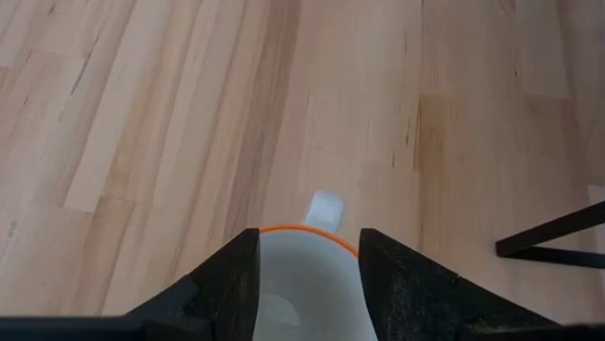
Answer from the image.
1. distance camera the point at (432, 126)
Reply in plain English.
32.0 cm from the camera.
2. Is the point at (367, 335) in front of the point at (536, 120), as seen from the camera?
yes
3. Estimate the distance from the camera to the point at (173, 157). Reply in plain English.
It's about 28.2 cm away.
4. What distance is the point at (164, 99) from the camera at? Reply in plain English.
Looks like 29.9 cm.
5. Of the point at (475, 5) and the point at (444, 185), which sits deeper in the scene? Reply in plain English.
The more distant is the point at (475, 5).
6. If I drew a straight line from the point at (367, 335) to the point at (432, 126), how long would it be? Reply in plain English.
Roughly 21.0 cm in a straight line.
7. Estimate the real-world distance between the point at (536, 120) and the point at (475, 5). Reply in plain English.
Straight line: 13.0 cm.
